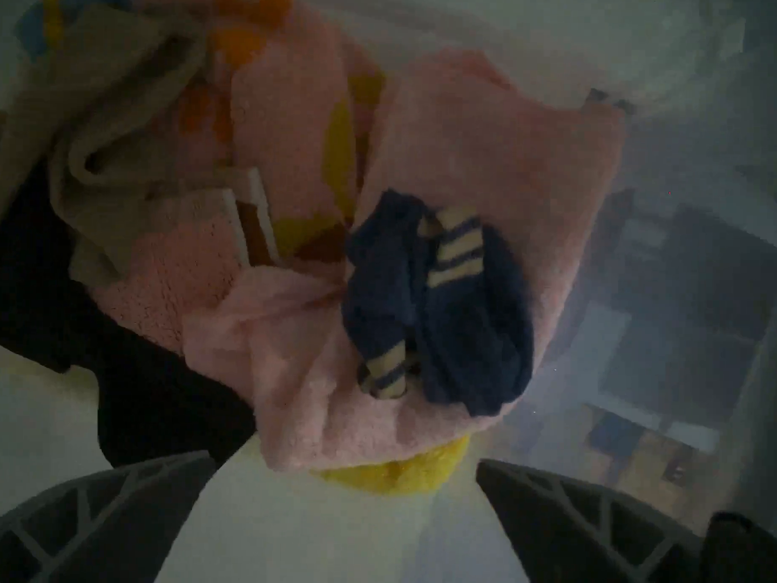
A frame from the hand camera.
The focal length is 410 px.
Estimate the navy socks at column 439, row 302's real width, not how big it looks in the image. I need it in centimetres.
7.7 cm
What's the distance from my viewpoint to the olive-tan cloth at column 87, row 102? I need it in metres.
0.159 m
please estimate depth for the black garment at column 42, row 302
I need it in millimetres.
188 mm
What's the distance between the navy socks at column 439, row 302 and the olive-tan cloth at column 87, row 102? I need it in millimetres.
175 mm
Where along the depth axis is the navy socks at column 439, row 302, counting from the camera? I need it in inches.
6.5 in
